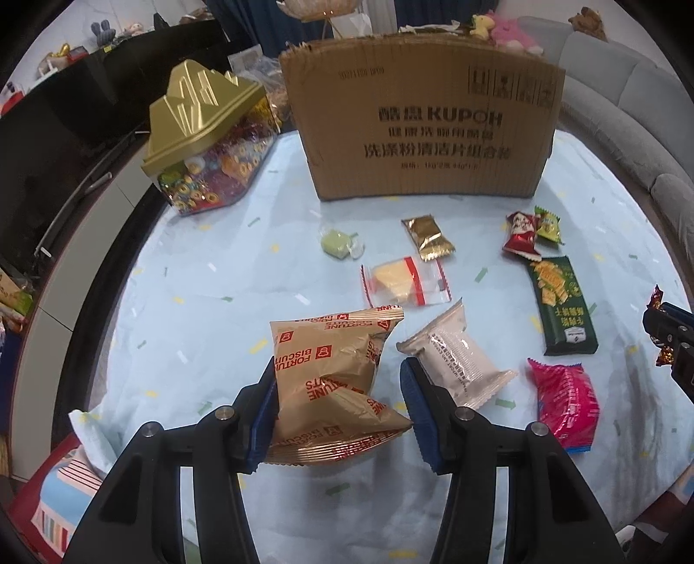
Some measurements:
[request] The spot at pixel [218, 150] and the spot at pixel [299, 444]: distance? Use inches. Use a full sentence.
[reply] The direct distance between the spot at pixel [218, 150] and the spot at pixel [299, 444] works out to 11.6 inches.
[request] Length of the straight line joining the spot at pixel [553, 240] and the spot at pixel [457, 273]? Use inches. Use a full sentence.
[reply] Measured in 3D, the distance from the spot at pixel [553, 240] to the spot at pixel [457, 273] is 4.1 inches.
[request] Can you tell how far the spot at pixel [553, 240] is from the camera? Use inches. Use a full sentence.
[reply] From where the picture was taken, the spot at pixel [553, 240] is about 7.0 inches away.
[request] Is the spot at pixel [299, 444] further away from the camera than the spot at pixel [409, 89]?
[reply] no
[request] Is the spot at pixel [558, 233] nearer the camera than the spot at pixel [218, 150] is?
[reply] yes
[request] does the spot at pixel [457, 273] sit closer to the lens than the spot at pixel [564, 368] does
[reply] no
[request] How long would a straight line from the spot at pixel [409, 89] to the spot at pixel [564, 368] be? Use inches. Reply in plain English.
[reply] Straight-line distance, the spot at pixel [409, 89] to the spot at pixel [564, 368]: 8.4 inches.
